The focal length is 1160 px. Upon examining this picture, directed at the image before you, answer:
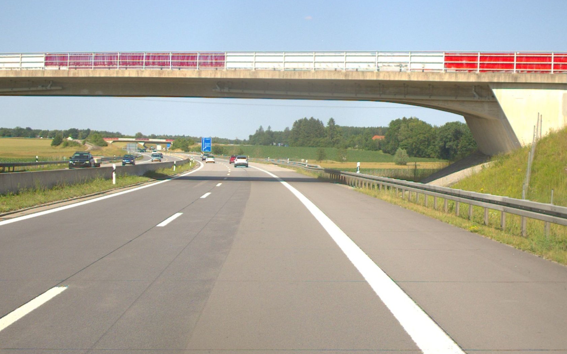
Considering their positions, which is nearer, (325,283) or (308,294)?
(308,294)

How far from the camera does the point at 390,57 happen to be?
204 feet

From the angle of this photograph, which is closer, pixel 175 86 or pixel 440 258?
pixel 440 258

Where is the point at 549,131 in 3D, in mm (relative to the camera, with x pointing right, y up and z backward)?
(13217, 2222, -57572)

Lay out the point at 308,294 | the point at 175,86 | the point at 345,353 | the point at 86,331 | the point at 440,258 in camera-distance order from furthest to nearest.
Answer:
1. the point at 175,86
2. the point at 440,258
3. the point at 308,294
4. the point at 86,331
5. the point at 345,353

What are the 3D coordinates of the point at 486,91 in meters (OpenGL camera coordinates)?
(10.66, 4.49, -60.76)

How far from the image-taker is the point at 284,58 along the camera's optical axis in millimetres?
65750

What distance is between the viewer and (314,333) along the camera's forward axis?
10022mm

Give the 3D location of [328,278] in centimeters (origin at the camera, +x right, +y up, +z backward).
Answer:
(56, -126, -1444)

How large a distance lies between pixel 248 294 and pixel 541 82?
4732cm

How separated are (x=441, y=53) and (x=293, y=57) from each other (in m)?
9.10

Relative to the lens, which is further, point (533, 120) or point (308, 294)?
point (533, 120)

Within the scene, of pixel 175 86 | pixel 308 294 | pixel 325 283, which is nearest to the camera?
pixel 308 294

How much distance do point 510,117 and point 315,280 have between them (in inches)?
1883

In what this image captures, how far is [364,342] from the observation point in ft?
31.4

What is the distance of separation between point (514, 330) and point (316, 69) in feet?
214

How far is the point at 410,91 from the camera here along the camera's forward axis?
6367 cm

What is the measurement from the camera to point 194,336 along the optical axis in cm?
981

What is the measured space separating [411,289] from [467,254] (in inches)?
197

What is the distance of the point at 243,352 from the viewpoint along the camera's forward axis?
29.7 feet

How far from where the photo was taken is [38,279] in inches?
558

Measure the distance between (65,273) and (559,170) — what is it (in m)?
37.2

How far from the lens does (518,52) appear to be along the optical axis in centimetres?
5835
